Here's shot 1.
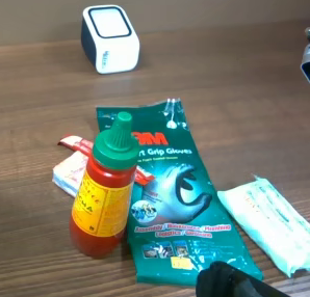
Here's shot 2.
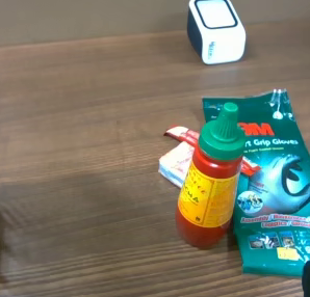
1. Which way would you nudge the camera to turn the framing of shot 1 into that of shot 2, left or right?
left
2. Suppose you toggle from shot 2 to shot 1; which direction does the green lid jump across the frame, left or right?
left
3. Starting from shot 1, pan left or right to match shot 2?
left
